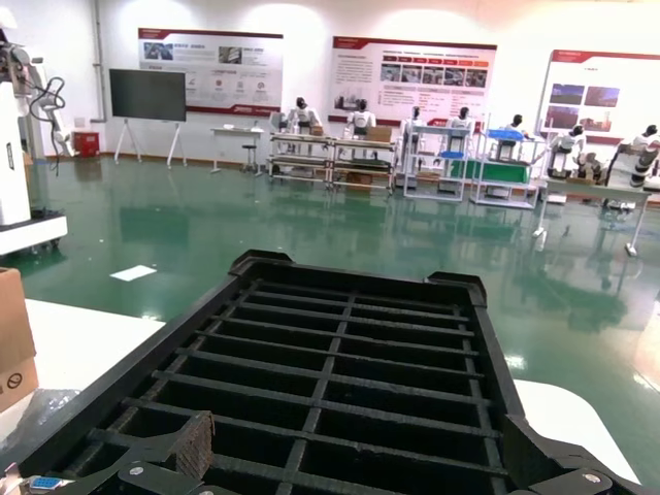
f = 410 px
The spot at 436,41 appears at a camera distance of 5883 millimetres.
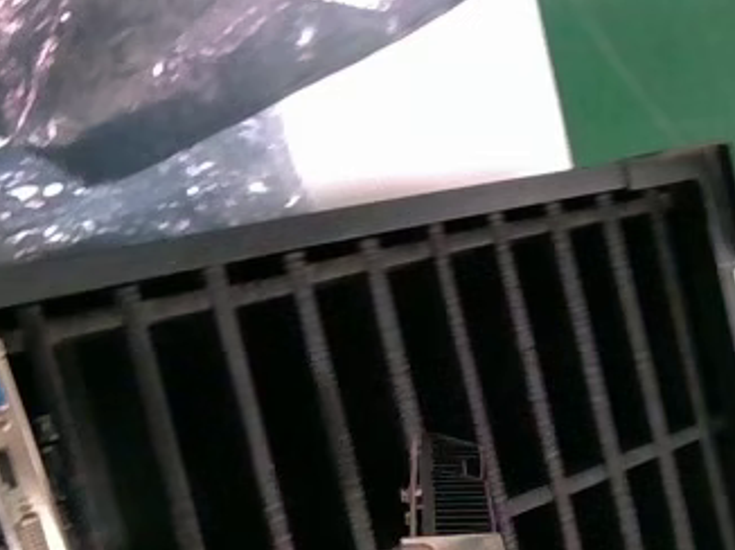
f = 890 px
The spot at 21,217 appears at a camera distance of 433 millimetres.
